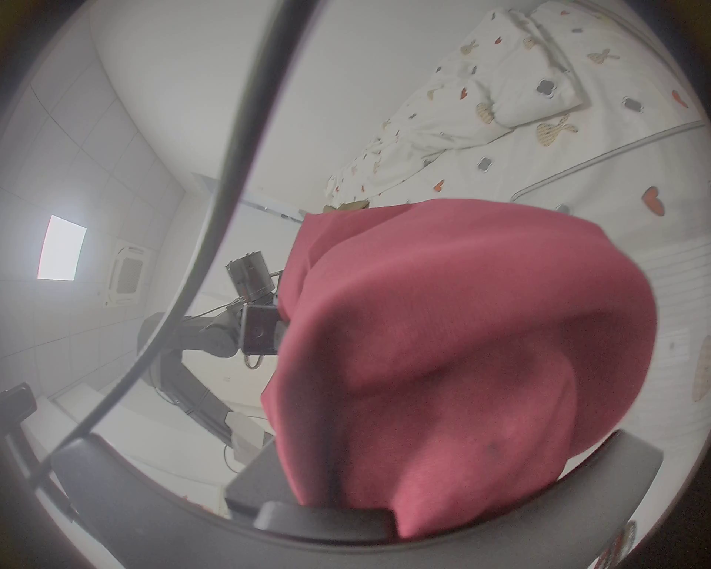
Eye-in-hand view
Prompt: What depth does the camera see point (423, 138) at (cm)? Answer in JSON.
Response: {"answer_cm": 45.5}

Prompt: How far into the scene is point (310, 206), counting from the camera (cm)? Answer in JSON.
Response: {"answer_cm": 232.9}

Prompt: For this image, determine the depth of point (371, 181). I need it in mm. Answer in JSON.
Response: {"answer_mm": 872}

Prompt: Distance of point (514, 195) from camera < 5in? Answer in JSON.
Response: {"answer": false}

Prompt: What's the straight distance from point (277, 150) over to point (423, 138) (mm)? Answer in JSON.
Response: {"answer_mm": 1463}

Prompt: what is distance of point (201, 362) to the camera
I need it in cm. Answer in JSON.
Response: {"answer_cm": 247.2}

